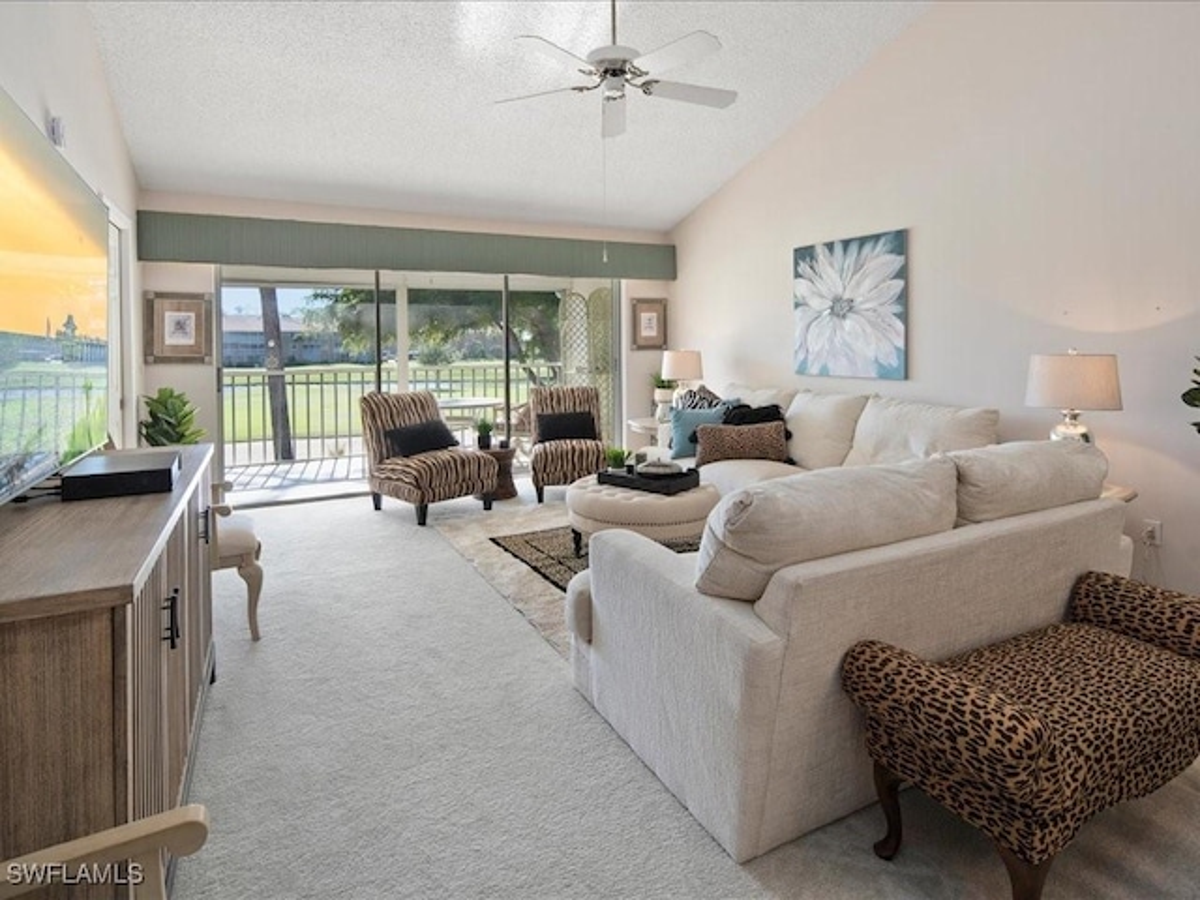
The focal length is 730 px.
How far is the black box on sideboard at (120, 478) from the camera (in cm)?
185.2
